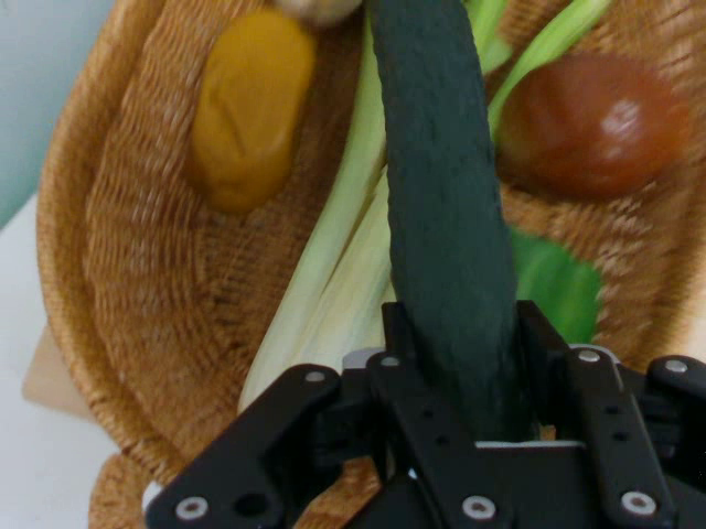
far object the pepper at <558, 287> vs the cucumber at <442, 222> ... The pepper.
the basket at <142, 287> depth (from camera) ... 0.317 m.
depth at the celery at <331, 274> ... 0.298 m.
